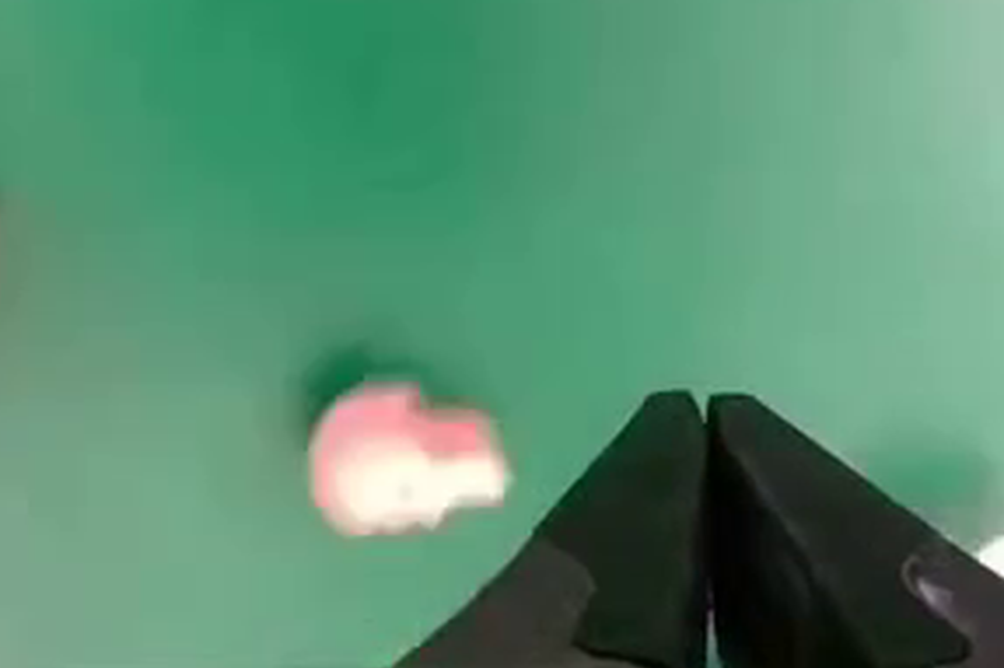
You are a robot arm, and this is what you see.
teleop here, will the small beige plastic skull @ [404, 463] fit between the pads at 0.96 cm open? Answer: No
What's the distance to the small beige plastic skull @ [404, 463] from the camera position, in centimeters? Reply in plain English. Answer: The distance between the lens and the small beige plastic skull @ [404, 463] is 13.6 cm.
